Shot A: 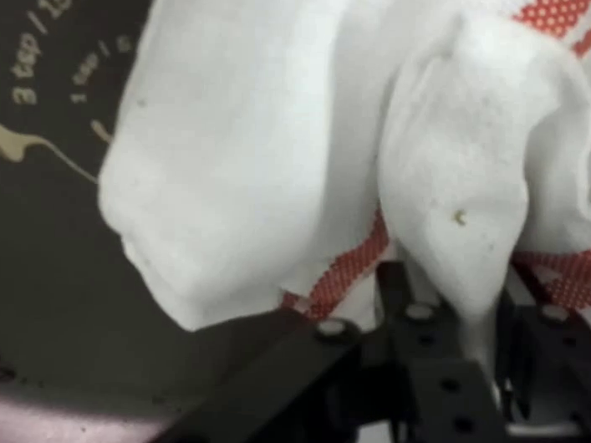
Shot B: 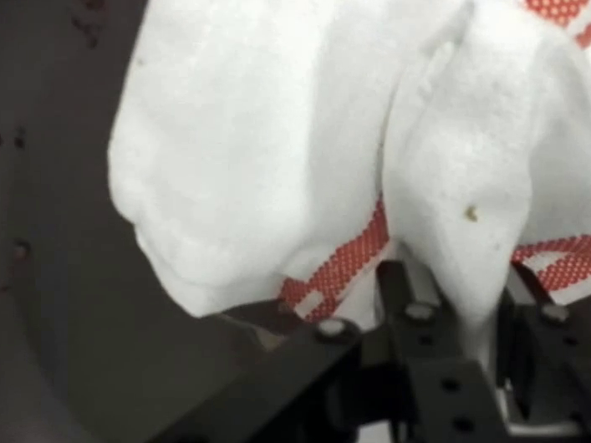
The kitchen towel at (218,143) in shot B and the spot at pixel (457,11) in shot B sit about 6.6 cm from each other.
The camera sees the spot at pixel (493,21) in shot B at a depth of 13.4 cm.
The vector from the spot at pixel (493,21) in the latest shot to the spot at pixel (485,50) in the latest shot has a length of 0.6 cm.
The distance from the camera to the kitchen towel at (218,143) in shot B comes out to 15.7 cm.
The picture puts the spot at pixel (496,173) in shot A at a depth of 13.5 cm.
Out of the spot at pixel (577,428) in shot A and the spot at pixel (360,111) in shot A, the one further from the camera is the spot at pixel (360,111) in shot A.
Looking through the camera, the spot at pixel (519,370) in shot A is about 13.9 cm away.
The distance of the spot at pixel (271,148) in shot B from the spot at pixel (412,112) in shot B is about 3.6 cm.
